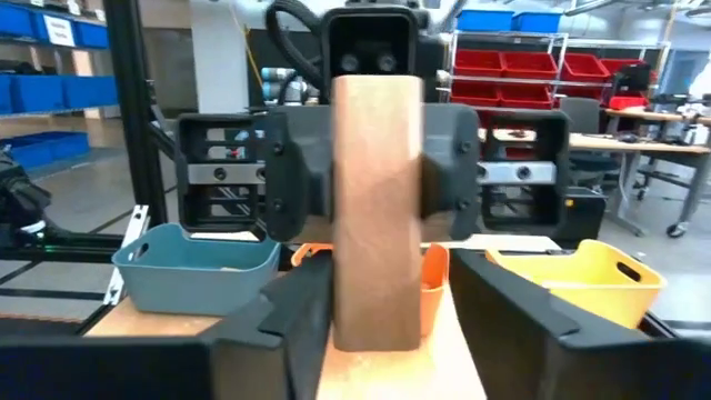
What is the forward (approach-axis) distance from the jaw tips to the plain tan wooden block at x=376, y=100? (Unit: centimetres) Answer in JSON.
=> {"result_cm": 0.6}
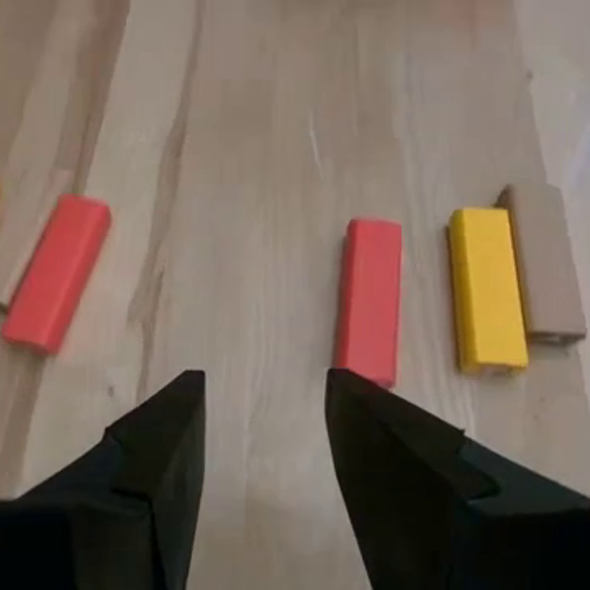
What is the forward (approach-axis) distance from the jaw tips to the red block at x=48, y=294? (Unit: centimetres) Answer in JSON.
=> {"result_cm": 12.5}
